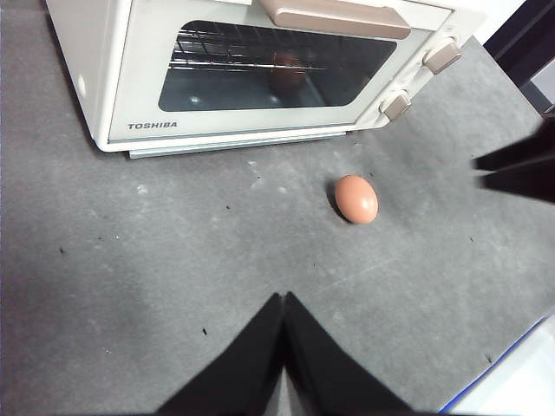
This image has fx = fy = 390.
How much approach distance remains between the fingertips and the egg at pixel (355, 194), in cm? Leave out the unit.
31
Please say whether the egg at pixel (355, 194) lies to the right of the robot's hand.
yes
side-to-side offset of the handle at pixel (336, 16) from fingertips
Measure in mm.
right: 34
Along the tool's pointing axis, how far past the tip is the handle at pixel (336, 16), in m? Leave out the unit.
0.19
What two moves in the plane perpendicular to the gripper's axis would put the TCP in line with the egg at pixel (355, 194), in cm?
right: 8 / down: 7
